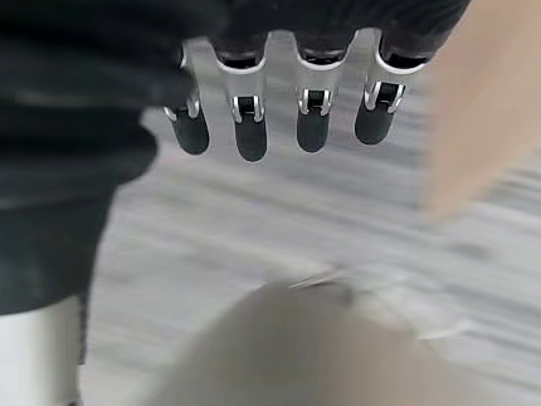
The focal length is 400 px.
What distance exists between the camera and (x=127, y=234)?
64.1 centimetres

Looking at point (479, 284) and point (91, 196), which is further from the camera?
point (479, 284)

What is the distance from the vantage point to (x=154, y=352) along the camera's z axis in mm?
588

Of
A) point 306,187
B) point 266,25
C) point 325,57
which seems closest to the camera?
point 266,25

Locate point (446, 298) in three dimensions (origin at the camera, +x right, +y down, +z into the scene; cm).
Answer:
(26.7, 14.7, 62.1)

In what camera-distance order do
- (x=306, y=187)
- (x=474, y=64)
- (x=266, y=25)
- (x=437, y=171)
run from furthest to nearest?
1. (x=306, y=187)
2. (x=437, y=171)
3. (x=474, y=64)
4. (x=266, y=25)

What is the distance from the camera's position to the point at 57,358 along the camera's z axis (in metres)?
0.07

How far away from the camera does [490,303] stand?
621mm

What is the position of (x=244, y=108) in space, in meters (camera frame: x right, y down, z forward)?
(-0.011, -0.041, 0.174)

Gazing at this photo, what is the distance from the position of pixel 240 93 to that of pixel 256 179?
1.663 ft

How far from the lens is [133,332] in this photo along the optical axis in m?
0.60

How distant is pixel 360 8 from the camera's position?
2.87 inches

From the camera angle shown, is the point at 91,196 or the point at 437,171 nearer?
the point at 91,196

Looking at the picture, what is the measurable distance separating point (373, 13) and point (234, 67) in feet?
0.21

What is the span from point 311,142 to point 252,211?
45.7 cm

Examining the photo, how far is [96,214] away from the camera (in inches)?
2.38

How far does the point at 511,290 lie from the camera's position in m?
0.63

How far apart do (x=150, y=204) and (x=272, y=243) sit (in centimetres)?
21.6

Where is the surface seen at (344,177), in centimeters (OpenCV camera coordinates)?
(12.0, -4.1, 67.0)

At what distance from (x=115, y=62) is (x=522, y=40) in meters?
0.48

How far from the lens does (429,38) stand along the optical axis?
0.316ft

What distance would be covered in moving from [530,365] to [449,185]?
11.97 inches

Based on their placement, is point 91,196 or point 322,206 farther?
point 322,206
